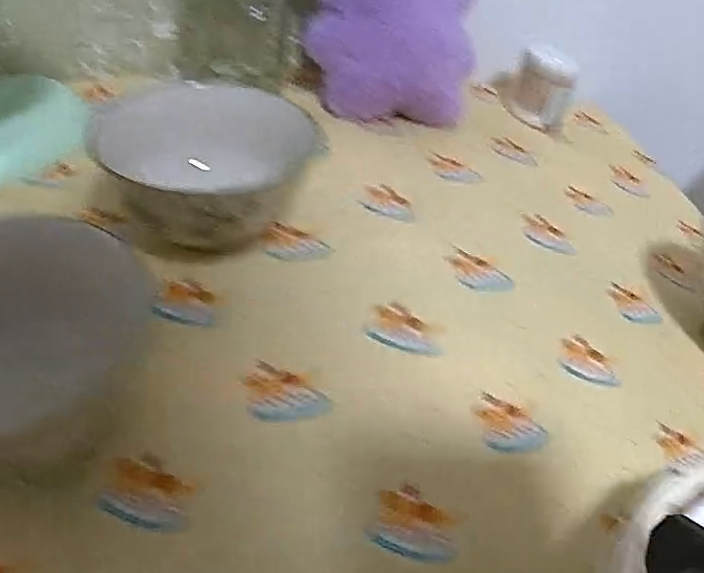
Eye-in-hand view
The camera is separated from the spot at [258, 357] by 31.8 centimetres.
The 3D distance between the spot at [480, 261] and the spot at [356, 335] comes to 11.6 centimetres.
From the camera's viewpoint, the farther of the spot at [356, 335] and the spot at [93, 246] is the spot at [356, 335].
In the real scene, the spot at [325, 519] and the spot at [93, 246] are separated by 15.4 centimetres, point to point.
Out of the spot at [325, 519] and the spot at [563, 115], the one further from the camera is the spot at [563, 115].
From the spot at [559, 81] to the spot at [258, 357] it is 41.4 centimetres.
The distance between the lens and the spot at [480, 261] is 41.2 centimetres.
